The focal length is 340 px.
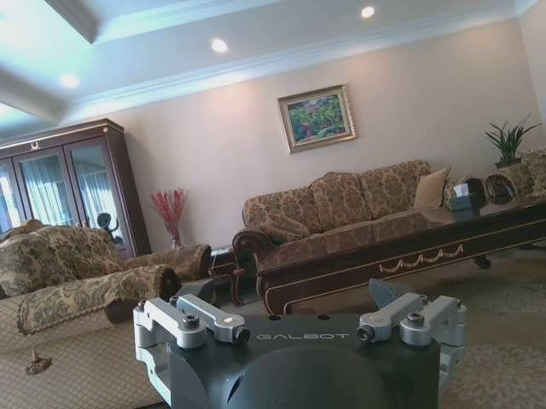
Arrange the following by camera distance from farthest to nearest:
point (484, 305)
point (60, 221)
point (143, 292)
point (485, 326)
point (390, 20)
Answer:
1. point (390, 20)
2. point (60, 221)
3. point (484, 305)
4. point (485, 326)
5. point (143, 292)

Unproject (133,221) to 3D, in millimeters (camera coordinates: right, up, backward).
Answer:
(-1449, -125, -3441)

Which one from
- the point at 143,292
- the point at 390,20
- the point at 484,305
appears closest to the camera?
the point at 143,292

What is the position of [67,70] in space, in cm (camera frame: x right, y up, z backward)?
(-192.7, 129.5, -310.0)

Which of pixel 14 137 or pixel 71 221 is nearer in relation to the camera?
pixel 71 221

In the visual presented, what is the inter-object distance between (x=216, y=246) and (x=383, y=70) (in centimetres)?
275.3

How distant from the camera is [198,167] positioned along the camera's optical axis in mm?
3763

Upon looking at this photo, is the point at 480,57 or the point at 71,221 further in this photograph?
the point at 480,57

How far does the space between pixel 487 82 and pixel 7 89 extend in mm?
4958

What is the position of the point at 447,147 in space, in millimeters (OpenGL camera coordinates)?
(1970, 699, -3809)

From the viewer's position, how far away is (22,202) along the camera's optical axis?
10.836ft

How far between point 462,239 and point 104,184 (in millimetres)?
3186

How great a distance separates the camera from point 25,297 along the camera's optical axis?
1.428 m

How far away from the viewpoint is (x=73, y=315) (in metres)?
1.359

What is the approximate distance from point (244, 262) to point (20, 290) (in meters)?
1.872

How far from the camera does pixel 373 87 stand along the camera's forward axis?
381.0 cm

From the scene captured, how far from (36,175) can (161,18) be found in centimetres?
200.8

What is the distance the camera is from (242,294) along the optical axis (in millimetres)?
3317

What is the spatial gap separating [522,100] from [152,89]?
4.215 m

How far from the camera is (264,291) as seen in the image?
1.681 metres

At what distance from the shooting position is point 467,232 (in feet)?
5.607

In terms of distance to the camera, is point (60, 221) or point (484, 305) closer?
point (484, 305)

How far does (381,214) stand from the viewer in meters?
3.435
